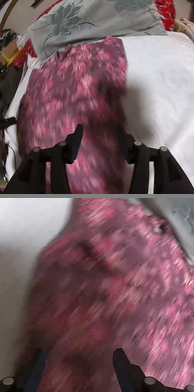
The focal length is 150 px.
The distance from the camera to the surface at (161,280) is 25.3 centimetres.
The direct distance between the surface at (5,368) and the surface at (124,296) works out to 17.0 centimetres.
Relative to the camera, the surface at (109,243) sits at a depth of 20.9 centimetres.
